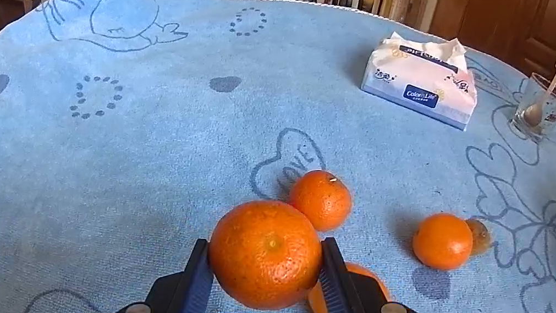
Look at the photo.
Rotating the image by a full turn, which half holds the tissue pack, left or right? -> Right.
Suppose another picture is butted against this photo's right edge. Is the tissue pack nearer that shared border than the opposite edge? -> Yes.
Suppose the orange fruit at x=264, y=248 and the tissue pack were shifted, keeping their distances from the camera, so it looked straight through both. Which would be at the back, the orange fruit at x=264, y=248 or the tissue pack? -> The tissue pack.
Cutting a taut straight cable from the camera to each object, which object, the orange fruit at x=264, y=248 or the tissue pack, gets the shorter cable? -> The orange fruit.
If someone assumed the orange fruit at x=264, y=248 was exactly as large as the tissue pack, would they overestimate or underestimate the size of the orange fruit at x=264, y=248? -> Overestimate.
